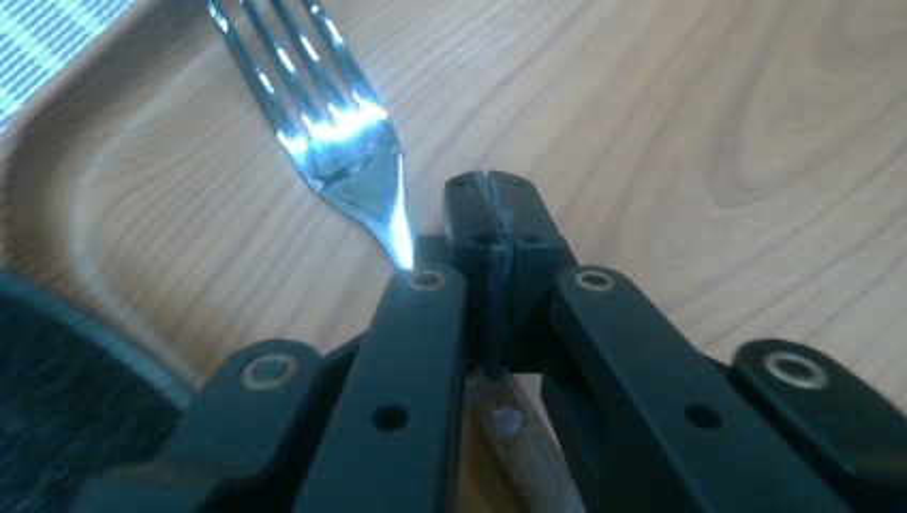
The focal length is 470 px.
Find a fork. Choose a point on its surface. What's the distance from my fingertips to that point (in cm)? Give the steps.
Where the fingertips would meet: at (474, 236), depth ~ 10.8 cm
Fork: at (324, 118), depth ~ 10.8 cm
Ahead = object depth - fingertip depth = 10.8 - 10.8 = 0.0 cm
Right of the fingertips ~ -3.5 cm
Down from the fingertips ~ -2.8 cm
Distance = sqrt(ahead**2 + right**2 + down**2) = sqrt(0.0**2 + (-3.5)**2 + (-2.8)**2) = 4.5 cm
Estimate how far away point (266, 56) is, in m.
0.11
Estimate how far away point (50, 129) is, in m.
0.10
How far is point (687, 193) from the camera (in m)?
0.12
